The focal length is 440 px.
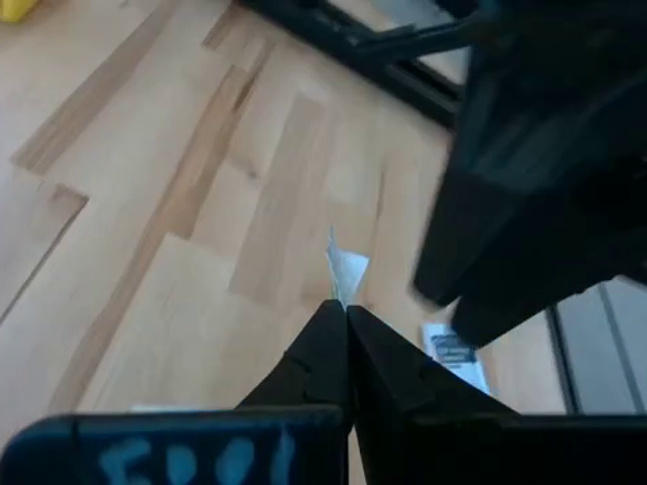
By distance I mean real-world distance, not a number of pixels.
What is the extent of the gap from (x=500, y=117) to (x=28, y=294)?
20.4cm

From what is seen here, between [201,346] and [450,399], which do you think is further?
[201,346]

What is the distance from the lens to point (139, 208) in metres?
0.245

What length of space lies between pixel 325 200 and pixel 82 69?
0.184 m

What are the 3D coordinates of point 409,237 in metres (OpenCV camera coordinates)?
(0.068, -0.004, 0.354)

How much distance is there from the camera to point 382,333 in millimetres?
87

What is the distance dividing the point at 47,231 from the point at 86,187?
0.034 metres

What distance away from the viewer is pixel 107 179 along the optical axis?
24.4 cm

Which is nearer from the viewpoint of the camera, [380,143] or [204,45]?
[204,45]

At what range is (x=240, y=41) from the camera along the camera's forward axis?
1.255 feet

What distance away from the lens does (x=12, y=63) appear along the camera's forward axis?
25.3cm

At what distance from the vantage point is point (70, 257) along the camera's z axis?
0.210 meters

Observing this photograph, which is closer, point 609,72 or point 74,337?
point 609,72

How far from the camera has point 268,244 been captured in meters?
0.278

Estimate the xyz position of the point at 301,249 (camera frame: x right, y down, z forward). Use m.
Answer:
(-0.015, 0.005, 0.289)

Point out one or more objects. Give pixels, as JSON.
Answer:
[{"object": "thin white packet", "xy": [345, 275]}]

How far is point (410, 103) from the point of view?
0.472 meters

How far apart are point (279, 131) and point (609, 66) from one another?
0.887ft
